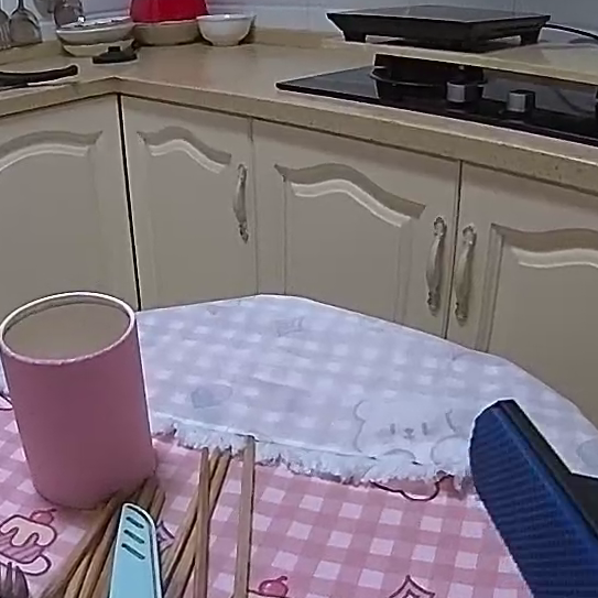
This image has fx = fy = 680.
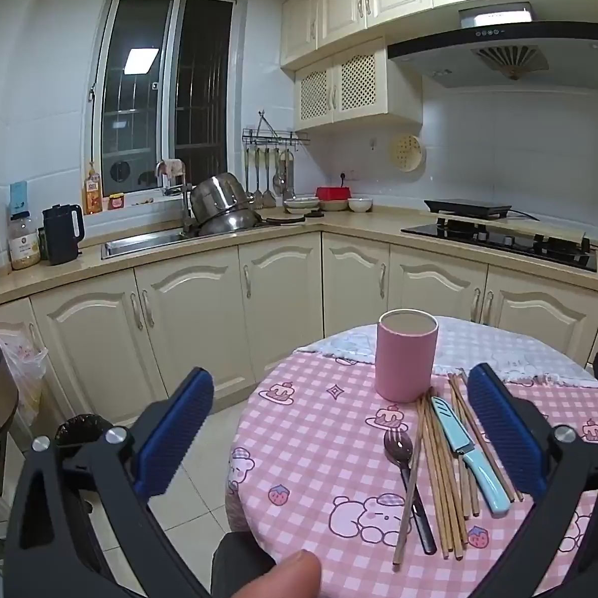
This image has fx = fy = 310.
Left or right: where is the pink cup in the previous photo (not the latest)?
left
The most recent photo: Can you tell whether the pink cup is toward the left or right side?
right
